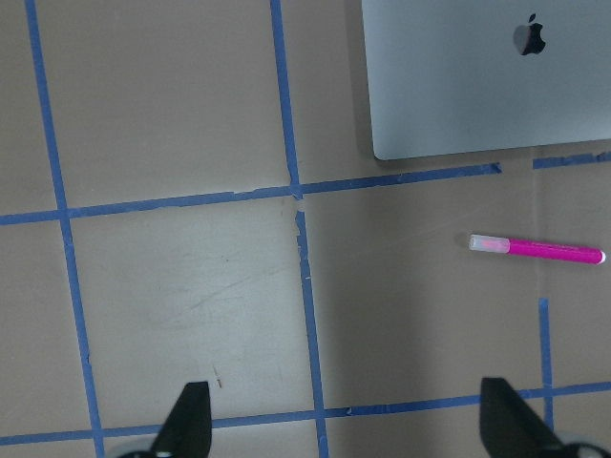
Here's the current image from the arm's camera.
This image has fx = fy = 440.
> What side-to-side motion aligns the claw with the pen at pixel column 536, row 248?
right 21.5 centimeters
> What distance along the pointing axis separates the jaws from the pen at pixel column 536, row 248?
28.2 centimeters
